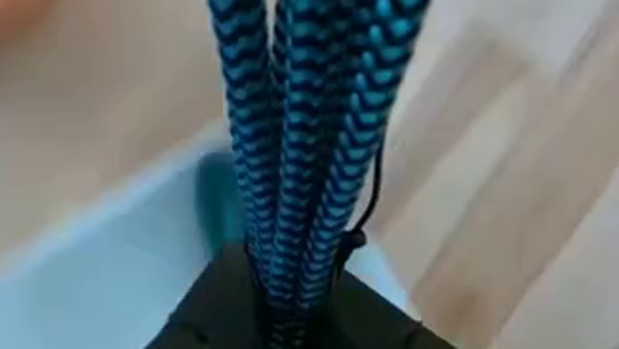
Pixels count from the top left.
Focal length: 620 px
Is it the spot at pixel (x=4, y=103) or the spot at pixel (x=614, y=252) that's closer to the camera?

The spot at pixel (x=4, y=103).

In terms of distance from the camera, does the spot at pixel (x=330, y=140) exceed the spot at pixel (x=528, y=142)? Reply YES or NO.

NO.

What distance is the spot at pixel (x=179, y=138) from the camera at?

0.245 m.

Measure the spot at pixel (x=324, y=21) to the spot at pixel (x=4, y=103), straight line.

0.208 m.

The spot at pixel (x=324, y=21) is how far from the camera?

0.064 m.

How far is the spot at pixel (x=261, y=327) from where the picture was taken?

0.079 m.

